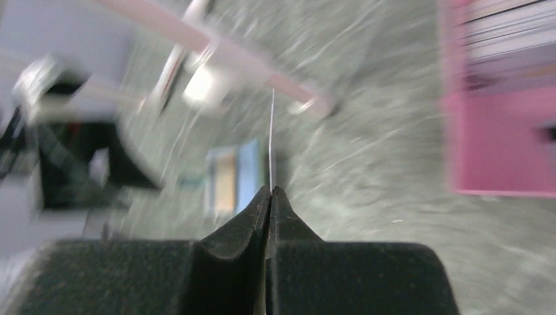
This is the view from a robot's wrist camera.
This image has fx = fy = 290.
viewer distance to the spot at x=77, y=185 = 29.2 cm
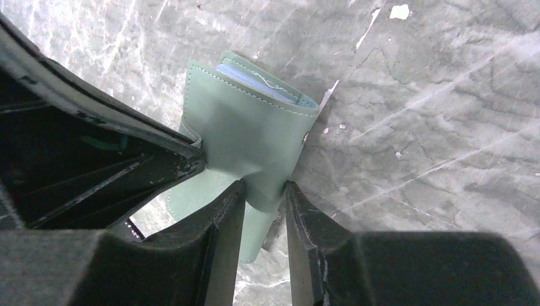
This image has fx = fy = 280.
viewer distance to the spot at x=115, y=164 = 11.2 cm
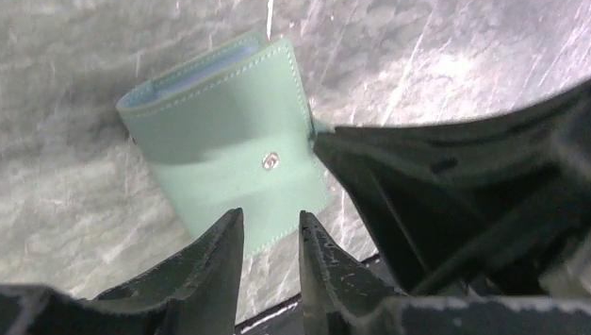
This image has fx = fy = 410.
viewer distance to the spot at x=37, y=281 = 17.5 cm
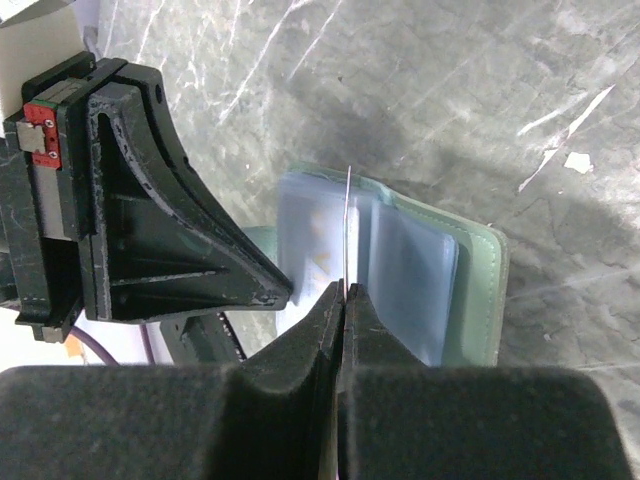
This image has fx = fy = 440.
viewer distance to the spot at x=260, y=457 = 4.5 cm
